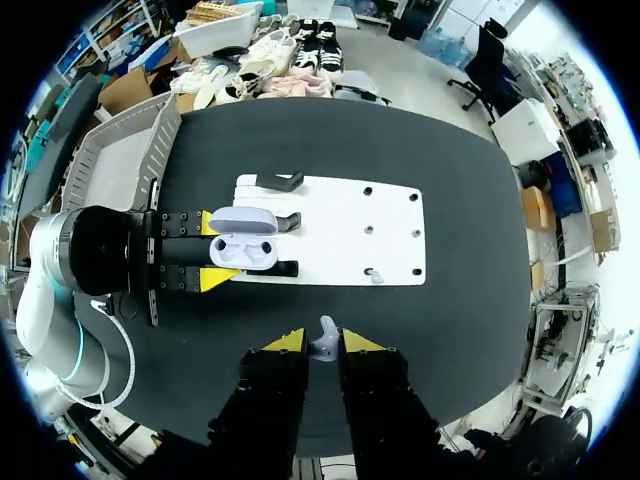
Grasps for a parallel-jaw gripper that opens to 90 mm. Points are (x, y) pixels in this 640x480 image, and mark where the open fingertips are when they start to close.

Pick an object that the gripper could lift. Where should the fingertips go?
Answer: [[361, 281], [382, 271]]

